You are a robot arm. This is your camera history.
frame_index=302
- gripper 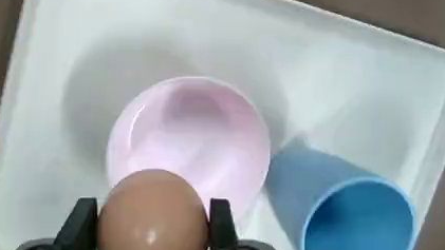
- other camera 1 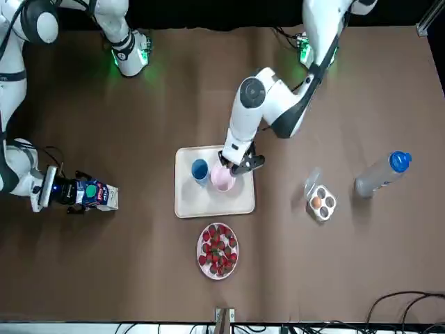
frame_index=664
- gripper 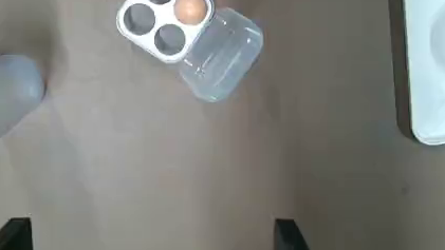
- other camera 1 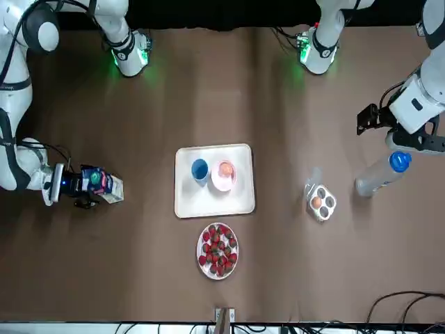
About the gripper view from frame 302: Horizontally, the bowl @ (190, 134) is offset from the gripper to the right.
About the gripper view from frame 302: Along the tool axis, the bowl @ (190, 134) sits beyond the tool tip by 17 cm.
